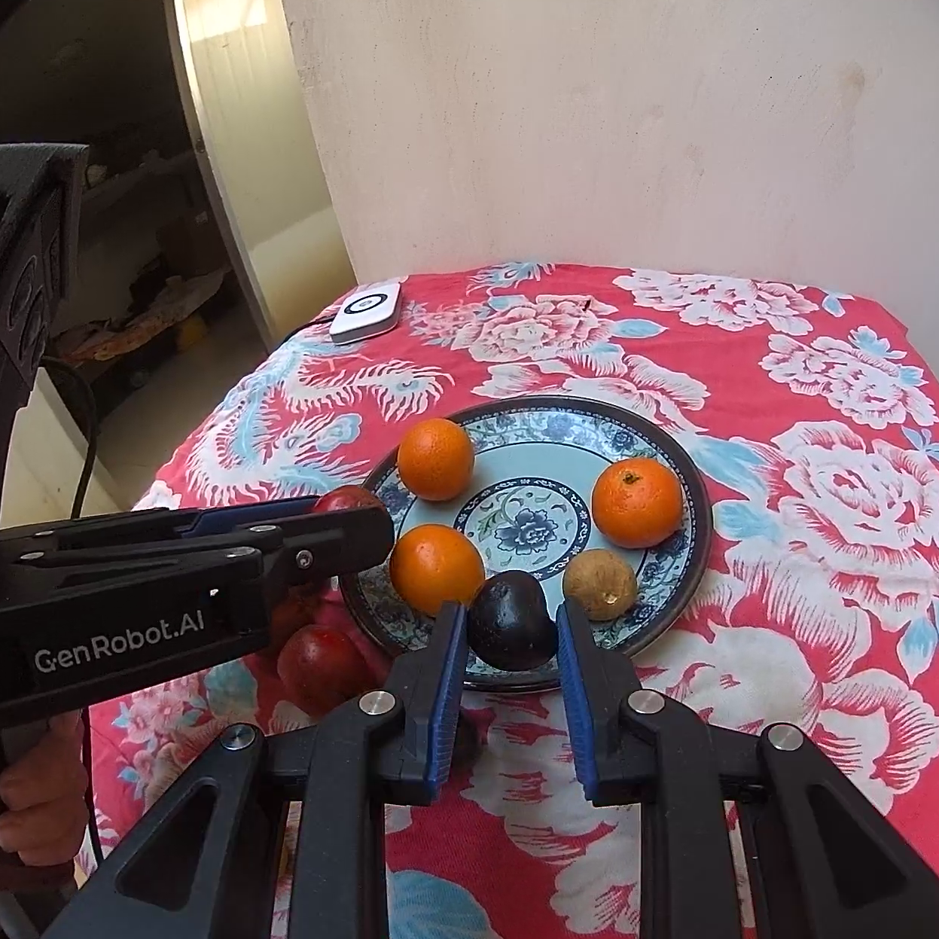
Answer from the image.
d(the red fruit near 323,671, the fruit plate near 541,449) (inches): 5
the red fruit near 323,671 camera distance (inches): 5
